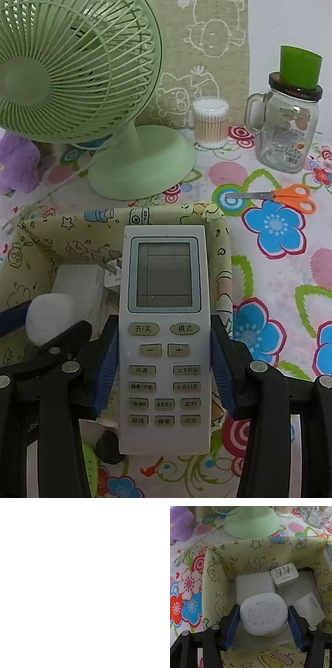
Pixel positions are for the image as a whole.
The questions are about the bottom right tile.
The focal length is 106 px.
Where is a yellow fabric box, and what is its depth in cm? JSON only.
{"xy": [279, 549], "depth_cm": 14.2}
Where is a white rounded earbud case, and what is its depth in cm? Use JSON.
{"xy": [263, 615], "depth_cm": 10.2}
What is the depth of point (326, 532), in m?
0.31
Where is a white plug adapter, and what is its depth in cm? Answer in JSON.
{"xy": [285, 574], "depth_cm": 16.2}
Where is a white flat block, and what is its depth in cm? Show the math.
Location: (254, 584)
Endpoints: (235, 590), (274, 584)
Apparent span = √((274 − 235)² + (590 − 584)²) = 39 px
Real span ≈ 5.8 cm
Depth = focal length × real span / apparent span = 106 × 5.8 / 39 = 15.8 cm
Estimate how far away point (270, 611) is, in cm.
10.3
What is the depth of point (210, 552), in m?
0.12
